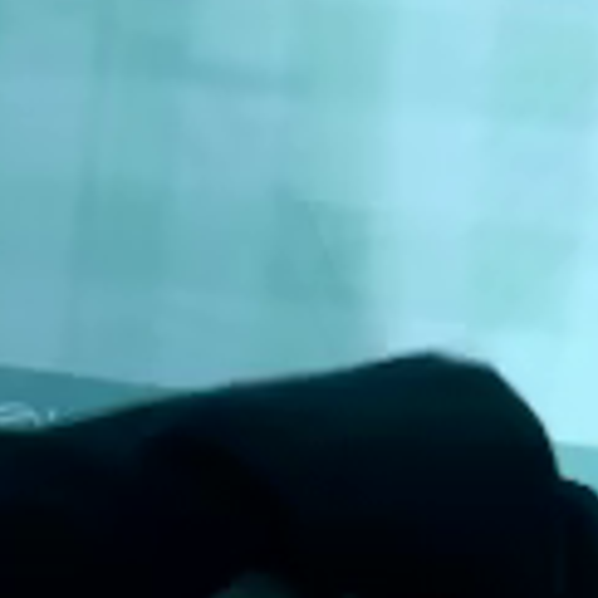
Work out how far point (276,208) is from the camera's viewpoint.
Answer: 44.9 cm
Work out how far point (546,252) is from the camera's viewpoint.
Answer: 43.6 cm
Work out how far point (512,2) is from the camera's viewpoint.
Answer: 43.9 cm
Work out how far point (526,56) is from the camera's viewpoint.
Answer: 43.8 cm
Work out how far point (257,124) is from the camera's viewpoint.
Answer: 45.1 cm
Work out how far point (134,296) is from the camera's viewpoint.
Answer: 45.2 cm
